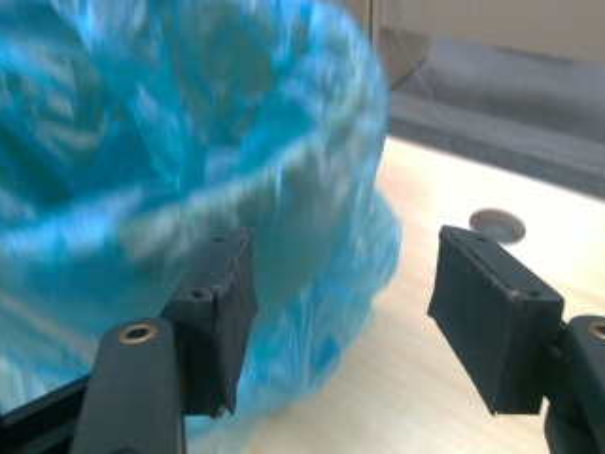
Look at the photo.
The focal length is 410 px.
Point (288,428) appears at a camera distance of 26.7 cm.
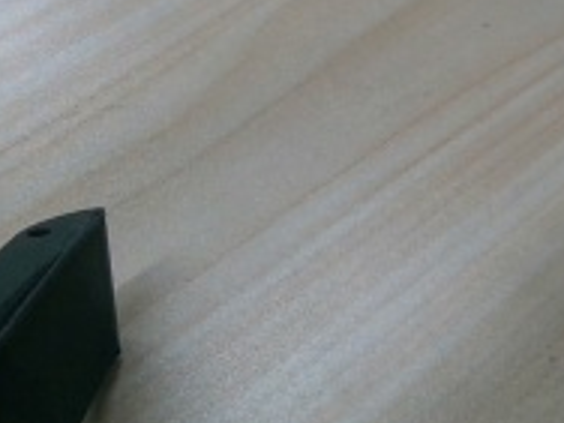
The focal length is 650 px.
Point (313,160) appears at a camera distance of 11.9 cm.
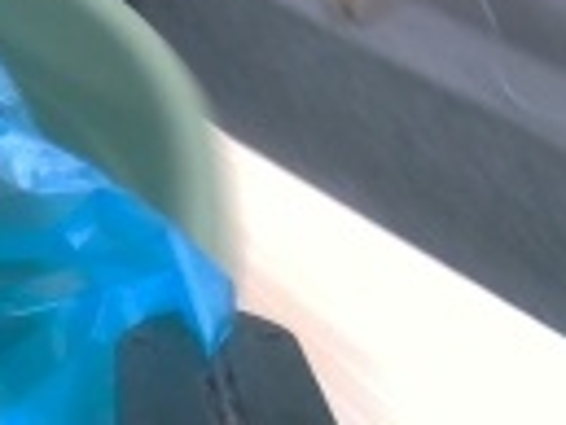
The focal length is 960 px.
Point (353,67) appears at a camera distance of 175.0 cm.
